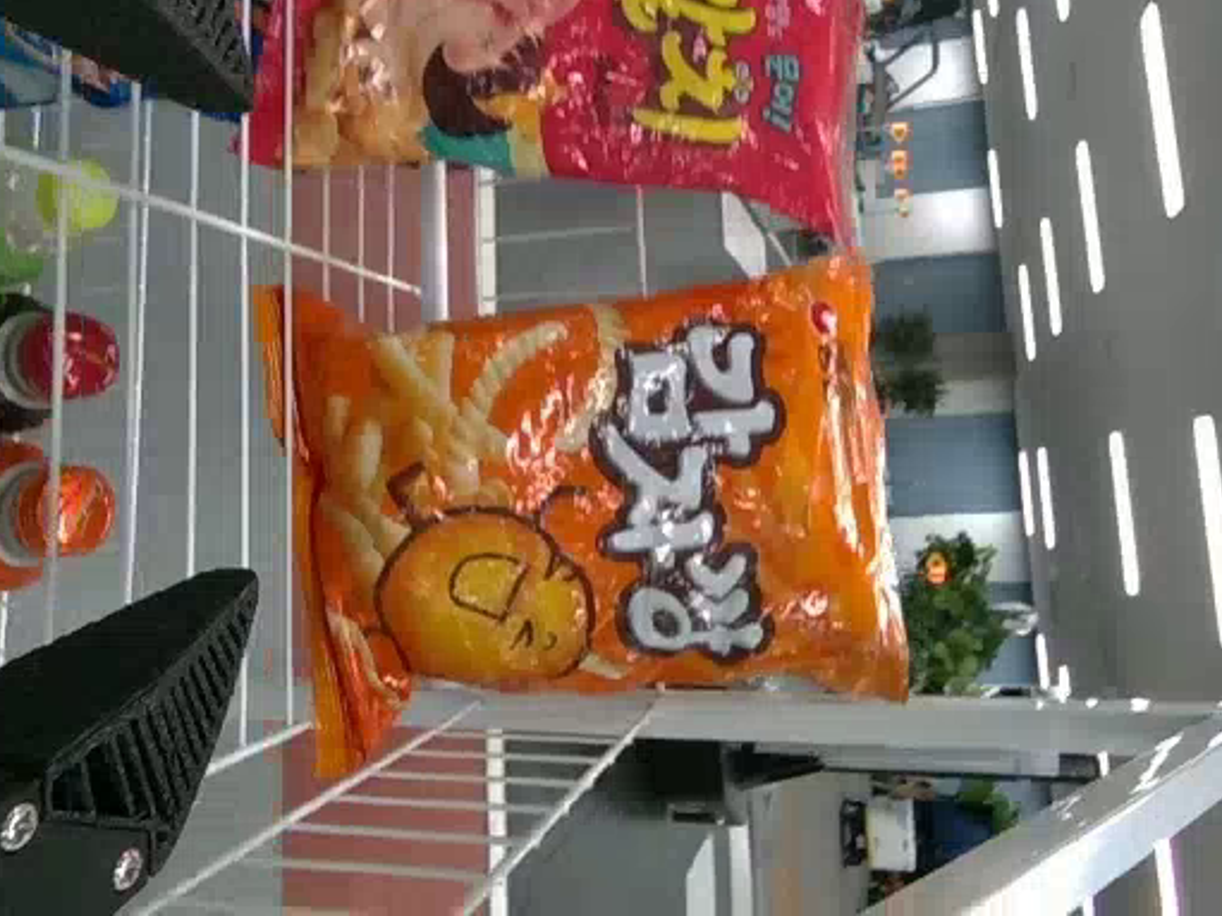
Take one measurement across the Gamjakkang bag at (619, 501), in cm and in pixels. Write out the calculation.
Actual span ≈ 20.9 cm
Opposite edges: (305, 533), (881, 475)
Apparent span = √((881 - 305)² + (533 - 475)²) = 579 px
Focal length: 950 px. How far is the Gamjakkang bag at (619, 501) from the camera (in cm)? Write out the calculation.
Distance = focal length · actual span / apparent span = 950 · 20.9 / 579 = 34.3 cm
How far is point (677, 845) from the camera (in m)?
3.755
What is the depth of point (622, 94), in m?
0.348
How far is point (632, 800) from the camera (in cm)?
332.7
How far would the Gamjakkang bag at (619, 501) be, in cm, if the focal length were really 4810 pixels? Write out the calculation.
Distance = focal length · actual span / apparent span = 4810 · 20.9 / 579 = 173.6 cm
